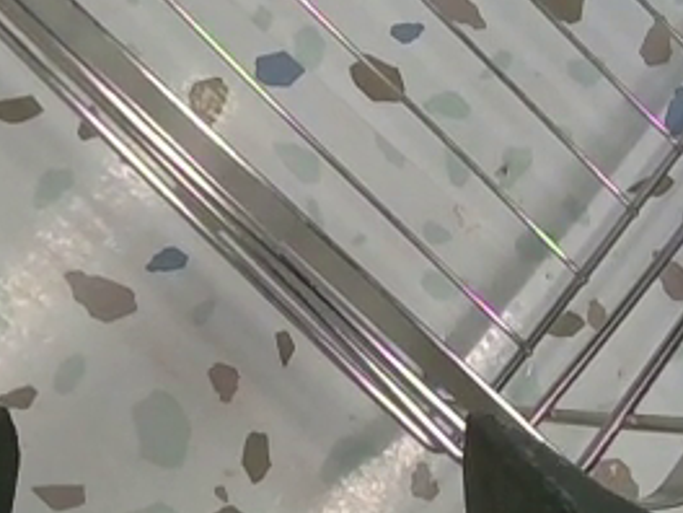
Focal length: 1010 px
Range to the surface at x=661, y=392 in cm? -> 33.2
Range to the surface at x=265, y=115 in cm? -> 30.7
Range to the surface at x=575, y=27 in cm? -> 35.2
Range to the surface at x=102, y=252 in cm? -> 28.2
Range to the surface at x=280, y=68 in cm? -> 31.2
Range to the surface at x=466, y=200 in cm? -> 32.3
